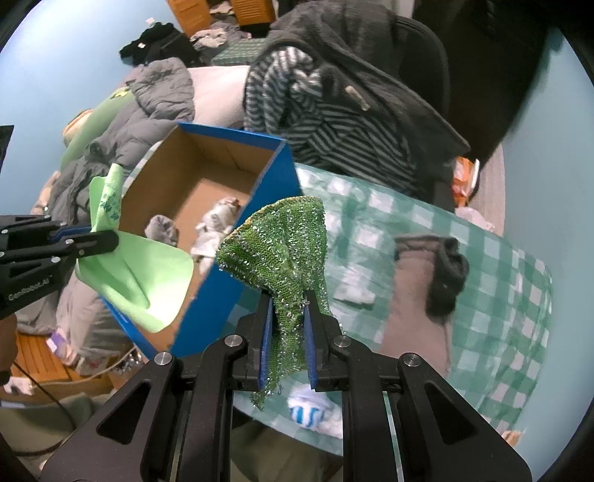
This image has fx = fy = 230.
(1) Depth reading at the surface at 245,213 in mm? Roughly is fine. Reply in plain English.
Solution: The distance from the camera to the surface at 245,213 is 240 millimetres.
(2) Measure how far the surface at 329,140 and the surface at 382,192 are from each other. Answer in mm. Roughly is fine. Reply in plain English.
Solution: The Euclidean distance from the surface at 329,140 to the surface at 382,192 measures 252 millimetres.
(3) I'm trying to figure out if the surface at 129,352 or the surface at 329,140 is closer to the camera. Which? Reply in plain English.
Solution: The surface at 129,352 and the surface at 329,140 differ in depth, and the closer of them is the surface at 329,140.
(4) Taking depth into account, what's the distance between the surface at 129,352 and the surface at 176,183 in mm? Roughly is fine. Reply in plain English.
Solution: A string stretched from the surface at 129,352 to the surface at 176,183 would measure 1021 millimetres.
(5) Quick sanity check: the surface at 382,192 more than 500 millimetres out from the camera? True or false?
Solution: false
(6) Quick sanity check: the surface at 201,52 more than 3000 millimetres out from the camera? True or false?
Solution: false
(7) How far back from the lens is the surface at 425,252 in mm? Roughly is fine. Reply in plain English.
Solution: From the viewpoint of this photo, the surface at 425,252 is 239 millimetres away.
